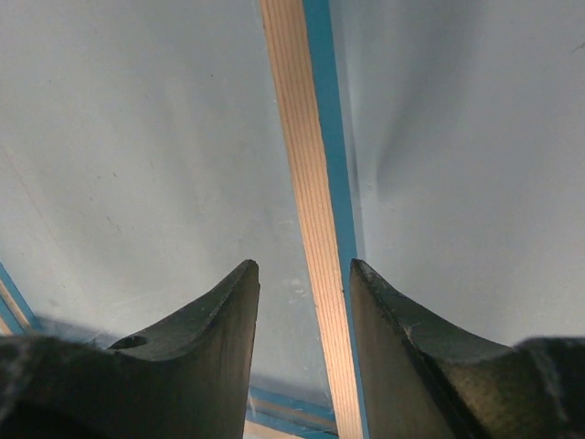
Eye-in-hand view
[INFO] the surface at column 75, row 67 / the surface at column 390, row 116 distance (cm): 15.4
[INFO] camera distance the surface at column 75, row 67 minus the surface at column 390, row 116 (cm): 5.2
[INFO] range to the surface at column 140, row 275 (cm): 25.8
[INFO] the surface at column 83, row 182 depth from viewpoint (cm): 23.5
